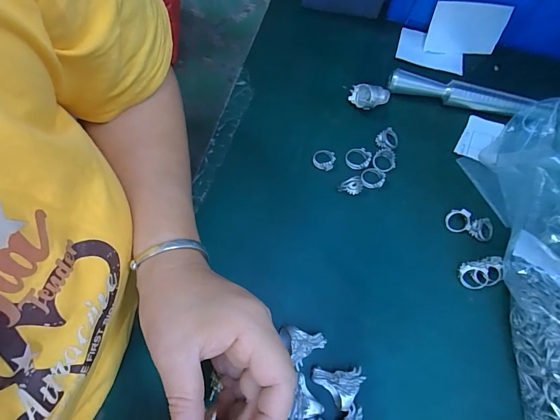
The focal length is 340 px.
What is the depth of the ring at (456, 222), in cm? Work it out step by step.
Opposite edges: (443, 221), (471, 221)
Real span ≈ 2.6 cm
Apparent span = 471 - 443 = 28 px
Depth = focal length · real span / apparent span = 340 · 2.6 / 28 = 31.6 cm
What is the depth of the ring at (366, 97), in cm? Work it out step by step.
Opposite edges: (348, 93), (388, 101)
Real span ≈ 4.1 cm
Apparent span = √((388 - 348)² + (101 - 93)²) = 41 px
Depth = focal length · real span / apparent span = 340 · 4.1 / 41 = 34.0 cm
